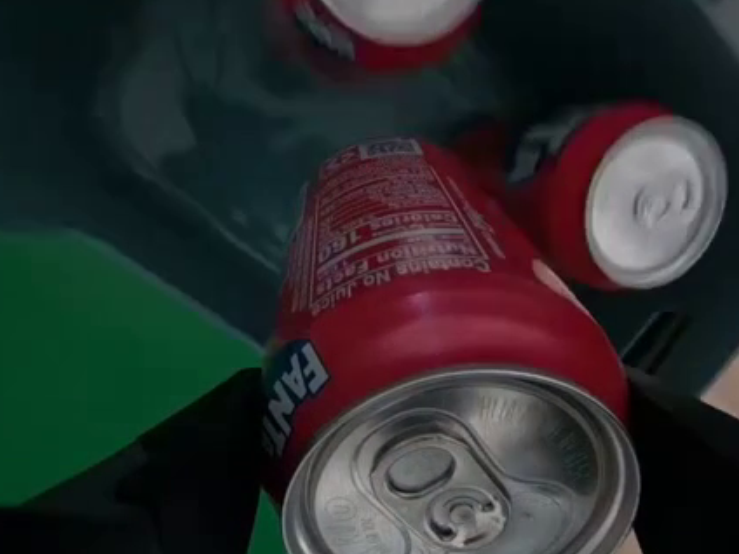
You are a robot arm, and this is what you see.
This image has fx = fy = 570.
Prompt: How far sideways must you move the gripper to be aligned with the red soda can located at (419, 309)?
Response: left by 0.4 centimeters

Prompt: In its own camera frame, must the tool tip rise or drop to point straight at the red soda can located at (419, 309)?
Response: up

